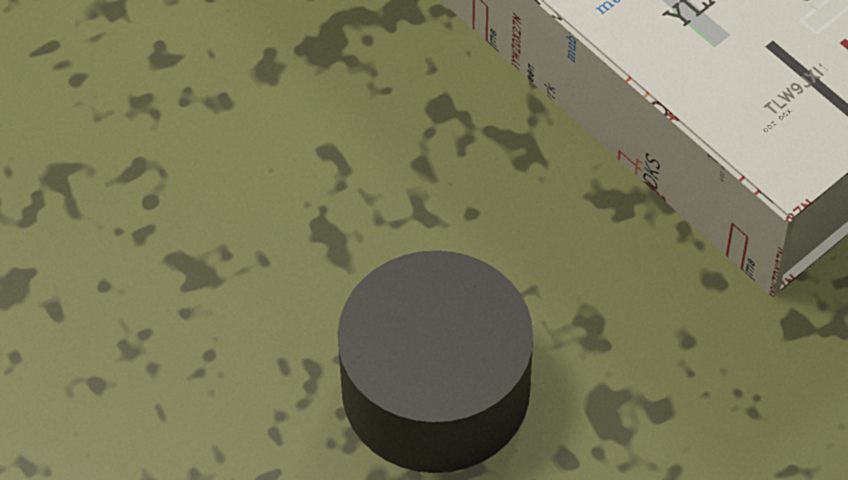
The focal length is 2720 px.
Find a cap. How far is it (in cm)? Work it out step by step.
Location: (435, 361)
Opposite edges: (339, 361), (531, 361)
Apparent size = 531 - 339 = 192 px
Physical size: about 3.8 cm
Distance = focal length * physical size / apparent size = 2720 * 3.8 / 192 = 53.8 cm
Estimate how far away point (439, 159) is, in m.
0.58
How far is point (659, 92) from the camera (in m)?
0.55
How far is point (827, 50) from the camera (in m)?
0.56
